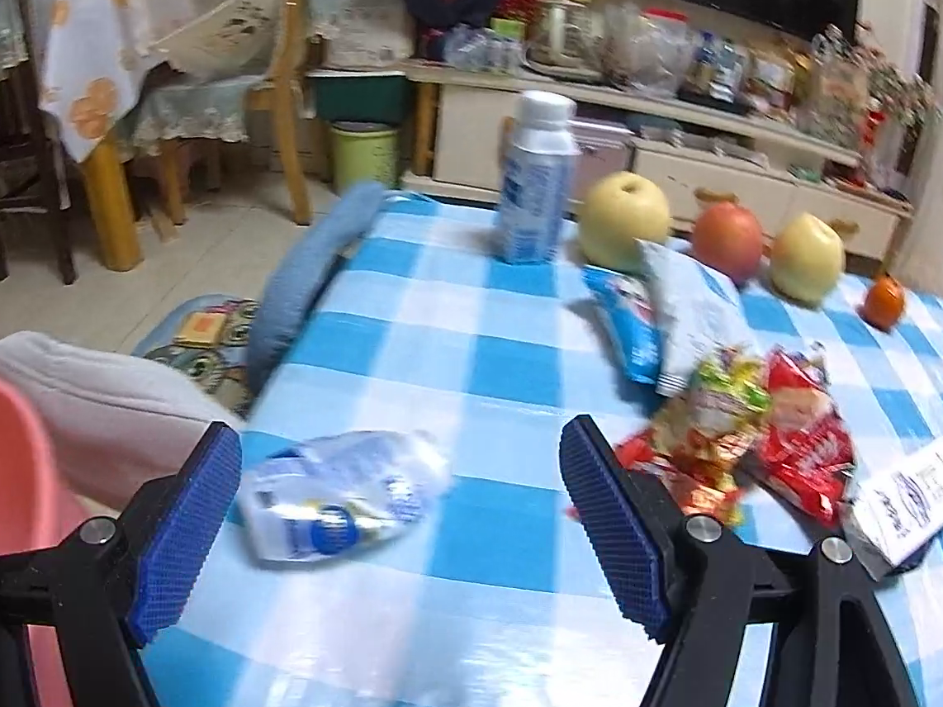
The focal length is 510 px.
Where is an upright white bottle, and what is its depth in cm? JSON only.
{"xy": [534, 176], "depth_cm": 36.1}
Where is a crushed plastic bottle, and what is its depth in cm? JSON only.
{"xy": [338, 494], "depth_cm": 19.2}
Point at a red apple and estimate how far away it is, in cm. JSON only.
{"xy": [728, 243], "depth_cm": 35.8}
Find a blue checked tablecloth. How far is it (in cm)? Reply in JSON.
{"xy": [474, 350], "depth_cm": 31.1}
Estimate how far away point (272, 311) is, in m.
0.356
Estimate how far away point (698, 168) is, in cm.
122.1
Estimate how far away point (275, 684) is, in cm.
14.2
